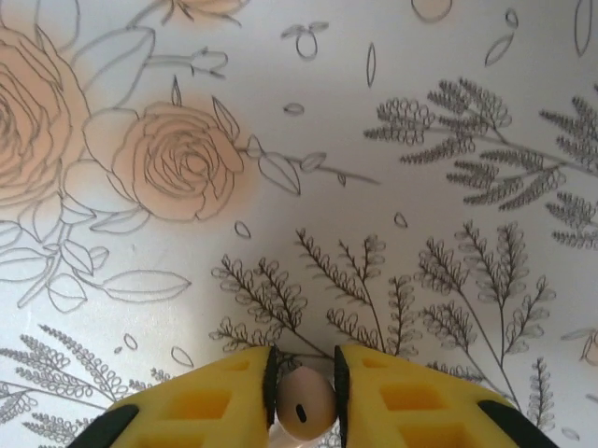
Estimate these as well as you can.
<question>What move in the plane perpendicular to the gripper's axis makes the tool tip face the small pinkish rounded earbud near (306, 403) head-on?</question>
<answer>0 mm to the left; 1 mm down</answer>
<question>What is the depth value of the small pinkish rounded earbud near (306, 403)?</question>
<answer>83 mm</answer>
